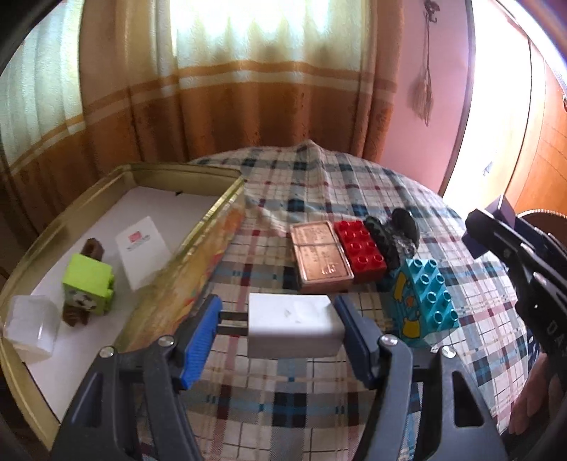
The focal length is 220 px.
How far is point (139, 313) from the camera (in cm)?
9.1
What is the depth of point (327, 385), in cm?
11.6
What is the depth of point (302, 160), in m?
0.340
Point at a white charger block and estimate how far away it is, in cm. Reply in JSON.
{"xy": [286, 325], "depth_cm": 9.2}
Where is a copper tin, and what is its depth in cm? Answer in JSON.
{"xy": [323, 266], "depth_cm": 16.8}
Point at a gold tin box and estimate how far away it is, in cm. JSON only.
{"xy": [168, 300], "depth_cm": 11.8}
